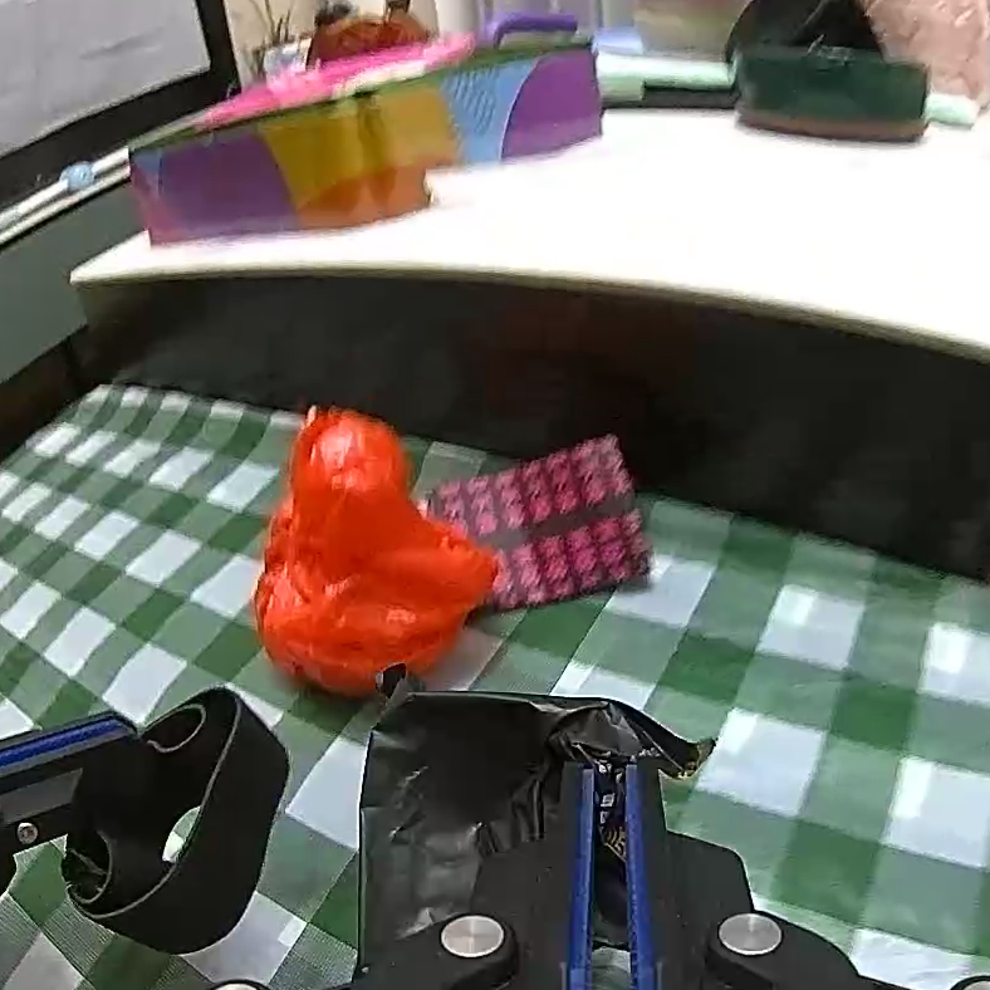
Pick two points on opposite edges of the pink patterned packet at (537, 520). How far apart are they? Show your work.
True size ≈ 5.5 cm
Endpoints: (520, 462), (561, 602)
Apparent size = sqrt((561 - 520)^2 + (602 - 462)^2) = 146 px
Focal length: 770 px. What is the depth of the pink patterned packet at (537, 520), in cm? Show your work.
Distance from the camera = focal length * true size / apparent size = 770 * 5.5 / 146 = 29.0 cm
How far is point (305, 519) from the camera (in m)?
0.22
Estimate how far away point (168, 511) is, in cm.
35.6
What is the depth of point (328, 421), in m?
0.21
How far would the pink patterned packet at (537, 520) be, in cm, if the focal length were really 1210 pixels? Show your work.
Distance from the camera = focal length * true size / apparent size = 1210 * 5.5 / 146 = 45.6 cm
